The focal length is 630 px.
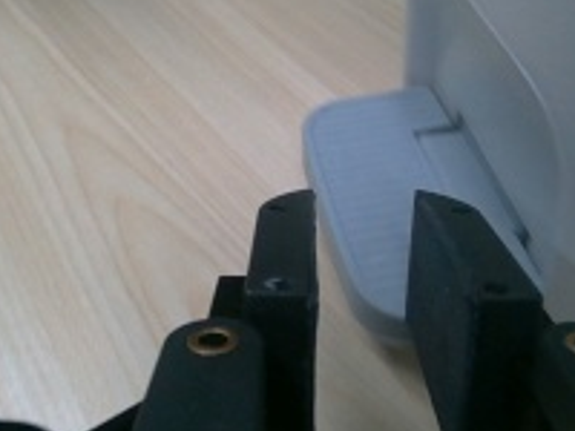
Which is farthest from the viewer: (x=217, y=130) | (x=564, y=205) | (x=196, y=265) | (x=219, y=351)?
(x=217, y=130)

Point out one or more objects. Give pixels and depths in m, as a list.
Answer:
- grey foot pedal (383, 188): 0.143 m

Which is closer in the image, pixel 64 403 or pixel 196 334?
pixel 196 334

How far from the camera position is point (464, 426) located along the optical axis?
72mm

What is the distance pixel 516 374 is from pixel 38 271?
0.444 ft

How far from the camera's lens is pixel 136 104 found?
0.21 meters

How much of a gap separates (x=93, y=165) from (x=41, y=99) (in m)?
0.04

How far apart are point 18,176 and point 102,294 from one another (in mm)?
55

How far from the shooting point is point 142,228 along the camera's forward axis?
0.579ft

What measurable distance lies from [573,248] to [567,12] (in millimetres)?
39

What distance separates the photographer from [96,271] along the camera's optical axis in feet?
0.55

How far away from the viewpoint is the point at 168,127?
20.2 cm

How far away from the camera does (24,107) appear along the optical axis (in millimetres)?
212

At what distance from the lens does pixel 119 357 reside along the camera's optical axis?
152 millimetres

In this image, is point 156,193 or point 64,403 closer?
point 64,403

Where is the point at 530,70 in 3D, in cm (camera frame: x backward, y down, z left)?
(-9.4, -2.2, -3.7)

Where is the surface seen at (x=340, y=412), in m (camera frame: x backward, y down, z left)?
(-0.140, 0.044, -0.012)

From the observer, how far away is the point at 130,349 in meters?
0.15
